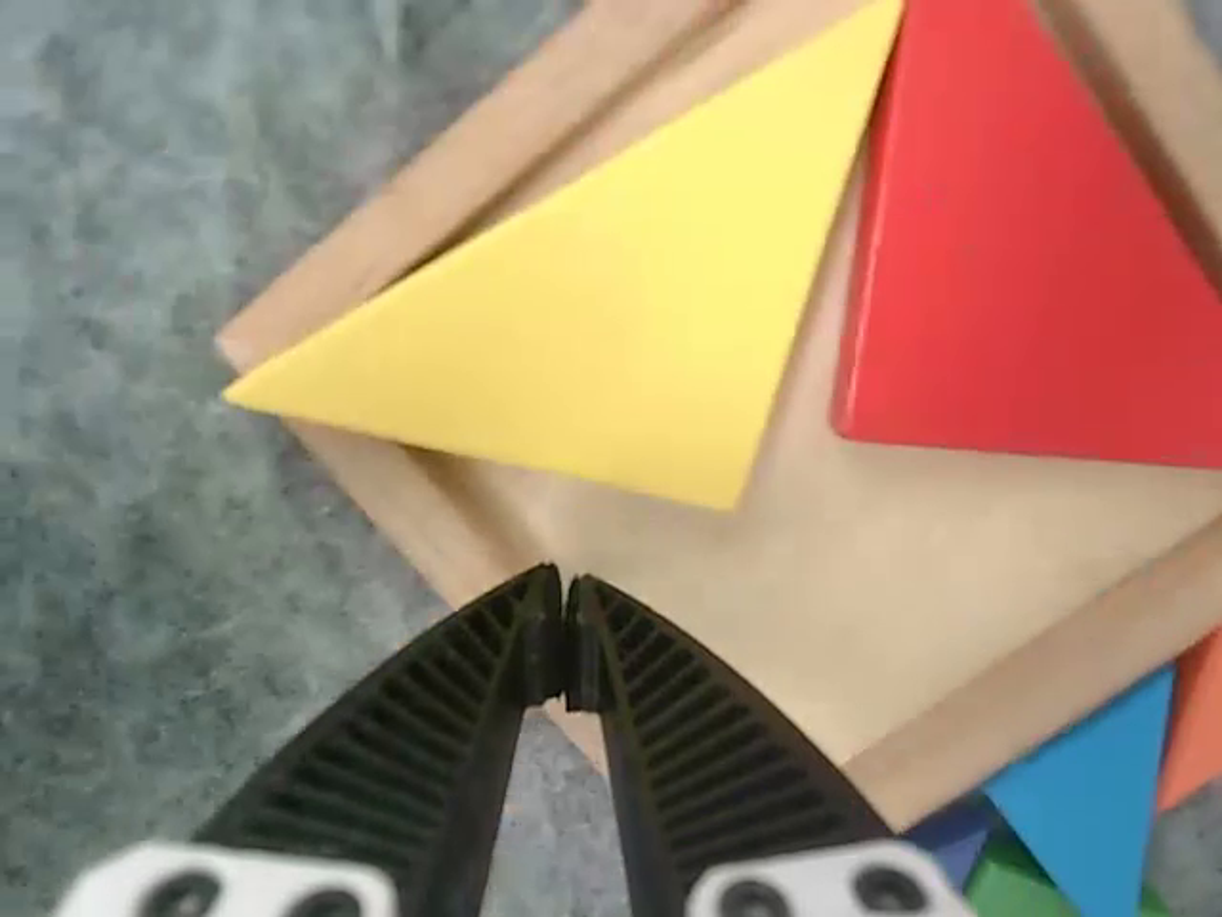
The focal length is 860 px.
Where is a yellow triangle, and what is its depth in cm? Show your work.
Location: (594, 325)
Opposite edges: (557, 192), (739, 497)
Size in pixels = sqrt((739 - 557)^2 + (497 - 192)^2) = 355 px
Real size: about 5.1 cm
Depth = focal length * real size / size in pixels = 860 * 5.1 / 355 = 12.4 cm
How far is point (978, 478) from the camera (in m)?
0.132
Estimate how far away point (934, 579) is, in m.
0.137
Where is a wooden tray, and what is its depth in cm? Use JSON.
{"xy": [392, 488], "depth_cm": 12.5}
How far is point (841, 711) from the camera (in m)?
0.143
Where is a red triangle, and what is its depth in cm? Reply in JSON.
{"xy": [1012, 268], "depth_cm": 12.0}
